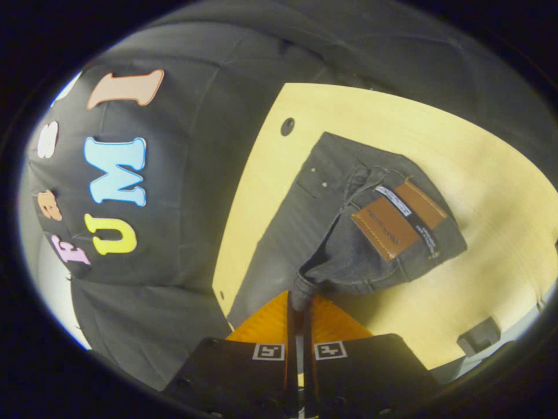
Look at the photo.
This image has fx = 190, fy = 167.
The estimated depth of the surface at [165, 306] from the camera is 82.6 centimeters.
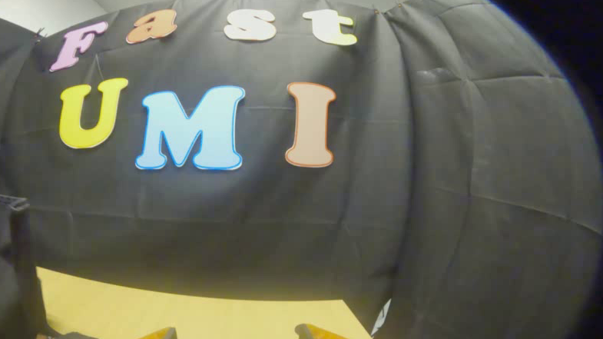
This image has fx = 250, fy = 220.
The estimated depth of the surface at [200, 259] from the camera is 57.5 centimeters.
